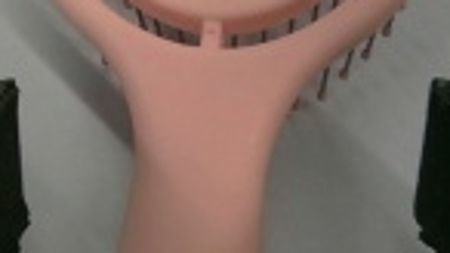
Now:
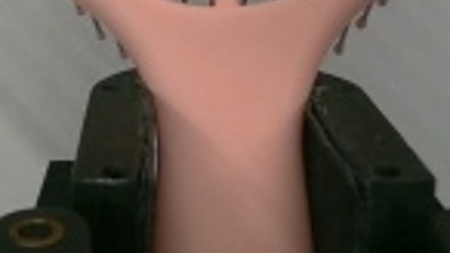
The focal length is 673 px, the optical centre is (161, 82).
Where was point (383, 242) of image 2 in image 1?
on the gripper
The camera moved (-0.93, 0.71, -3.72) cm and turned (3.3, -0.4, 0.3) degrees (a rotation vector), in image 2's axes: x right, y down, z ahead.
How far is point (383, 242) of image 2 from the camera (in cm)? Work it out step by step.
In image 1: it moves with the camera, so can't triangulate
Estimated depth ~ 6.5 cm
